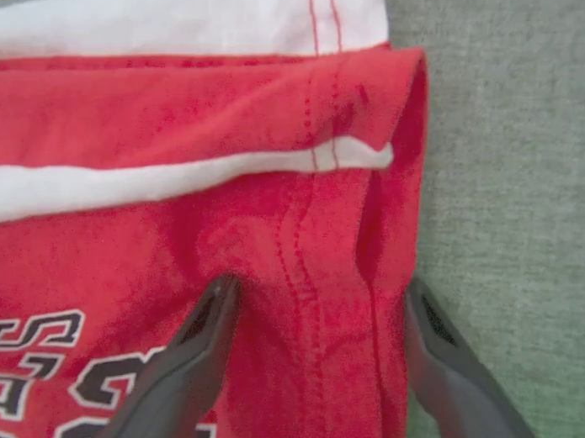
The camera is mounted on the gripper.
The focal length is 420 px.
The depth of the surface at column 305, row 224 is four inches.
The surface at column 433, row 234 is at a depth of four inches.
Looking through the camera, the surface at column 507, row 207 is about three inches away.
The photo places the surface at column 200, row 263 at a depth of four inches.
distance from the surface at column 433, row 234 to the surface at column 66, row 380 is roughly four inches
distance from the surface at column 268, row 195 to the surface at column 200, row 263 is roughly one inch
